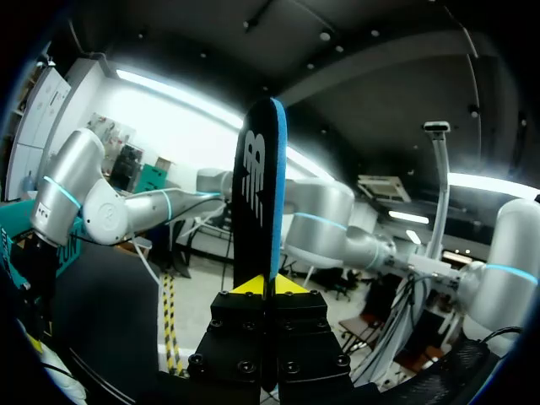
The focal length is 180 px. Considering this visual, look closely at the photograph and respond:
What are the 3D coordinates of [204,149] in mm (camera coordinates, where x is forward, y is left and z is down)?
(2863, 1161, -999)

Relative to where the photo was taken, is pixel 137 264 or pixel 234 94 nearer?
pixel 137 264

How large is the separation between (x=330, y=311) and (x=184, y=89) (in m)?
4.524

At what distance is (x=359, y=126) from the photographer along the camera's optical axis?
109.06 inches

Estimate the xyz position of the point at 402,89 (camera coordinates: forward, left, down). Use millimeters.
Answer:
(1532, -1816, -1609)

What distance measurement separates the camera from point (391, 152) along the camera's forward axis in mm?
2899

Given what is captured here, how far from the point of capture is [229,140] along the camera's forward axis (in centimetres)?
307.4

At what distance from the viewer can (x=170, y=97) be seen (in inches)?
94.36

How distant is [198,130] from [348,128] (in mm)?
2789

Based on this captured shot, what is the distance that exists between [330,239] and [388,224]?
6588 millimetres

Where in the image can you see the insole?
(260, 169)

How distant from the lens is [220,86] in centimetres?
251.3

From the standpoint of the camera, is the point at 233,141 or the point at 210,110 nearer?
the point at 210,110

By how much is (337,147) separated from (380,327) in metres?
3.641

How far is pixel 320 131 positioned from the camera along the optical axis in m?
3.409

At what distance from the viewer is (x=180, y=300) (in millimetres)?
1558

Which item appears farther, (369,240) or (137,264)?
(137,264)

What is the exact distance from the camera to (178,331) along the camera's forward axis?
1.097m
